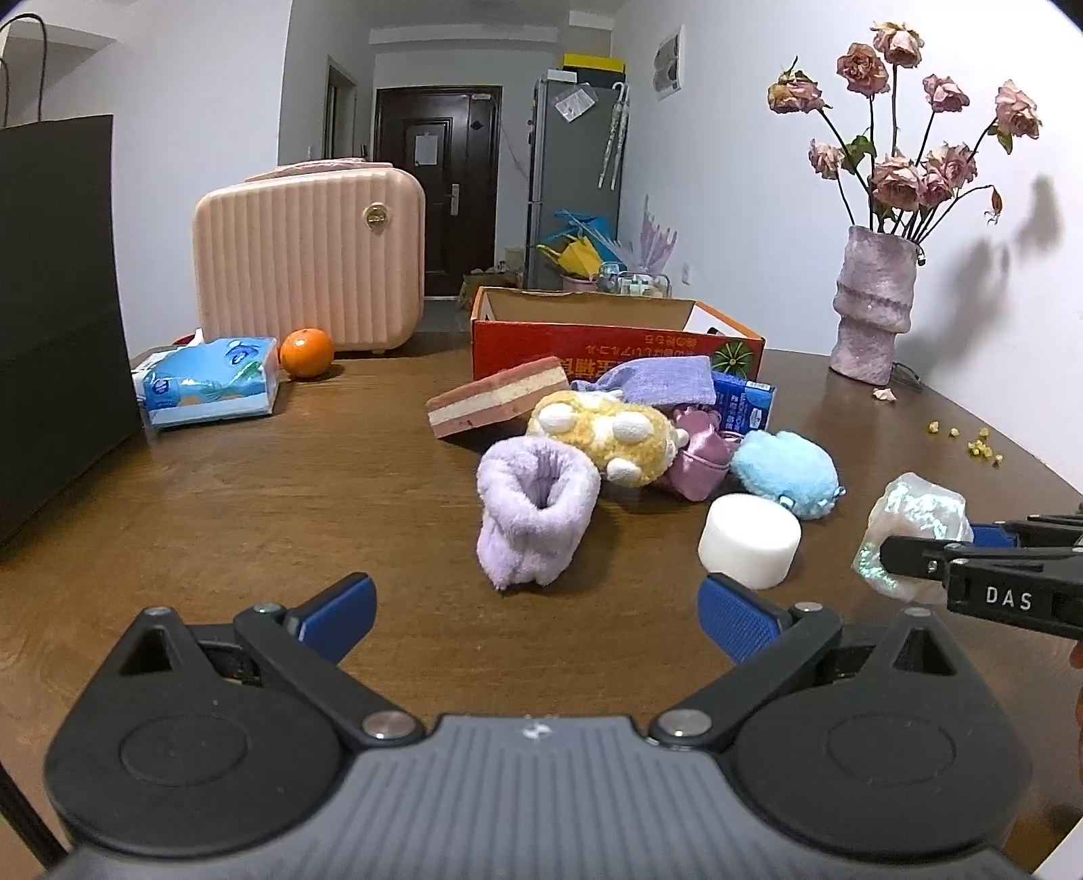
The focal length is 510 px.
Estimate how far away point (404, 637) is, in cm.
23.0
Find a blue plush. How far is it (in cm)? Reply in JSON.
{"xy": [785, 474], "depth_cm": 33.1}
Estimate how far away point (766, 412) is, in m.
0.426
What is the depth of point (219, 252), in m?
0.507
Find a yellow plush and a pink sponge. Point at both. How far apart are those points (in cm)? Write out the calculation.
Yellow plush: at (602, 426), depth ≈ 32.3 cm
Pink sponge: at (501, 400), depth ≈ 34.8 cm
Offset in the image plane ≈ 6.9 cm
Depth offset = 34.8 - 32.3 = 2.5 cm
Straight-line distance = √(offset in the image plane² + depth offset²) = √(6.9² + 2.5²) = 7.3 cm
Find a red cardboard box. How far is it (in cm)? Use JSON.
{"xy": [609, 342], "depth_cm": 51.9}
